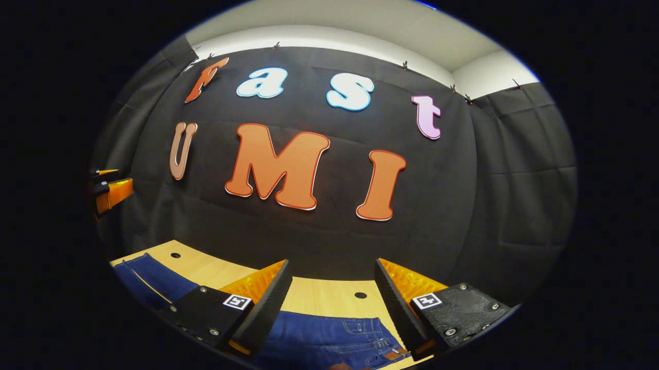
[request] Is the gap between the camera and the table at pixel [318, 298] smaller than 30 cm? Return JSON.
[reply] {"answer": false}
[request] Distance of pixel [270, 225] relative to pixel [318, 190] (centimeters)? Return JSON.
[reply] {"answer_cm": 24.8}
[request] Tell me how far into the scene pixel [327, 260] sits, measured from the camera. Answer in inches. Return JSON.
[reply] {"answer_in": 26.4}
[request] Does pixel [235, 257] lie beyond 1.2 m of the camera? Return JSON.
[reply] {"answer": false}
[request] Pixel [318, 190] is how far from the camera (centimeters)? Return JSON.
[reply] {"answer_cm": 60.9}
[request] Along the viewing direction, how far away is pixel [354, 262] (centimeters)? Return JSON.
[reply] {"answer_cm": 69.3}
